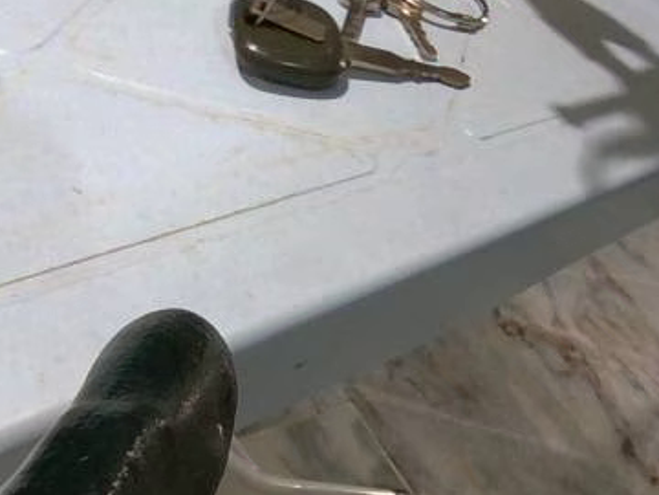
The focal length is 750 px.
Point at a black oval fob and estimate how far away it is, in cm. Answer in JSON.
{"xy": [277, 55], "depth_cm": 21.1}
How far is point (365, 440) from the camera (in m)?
0.99
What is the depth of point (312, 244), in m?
0.18
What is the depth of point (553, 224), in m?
0.23
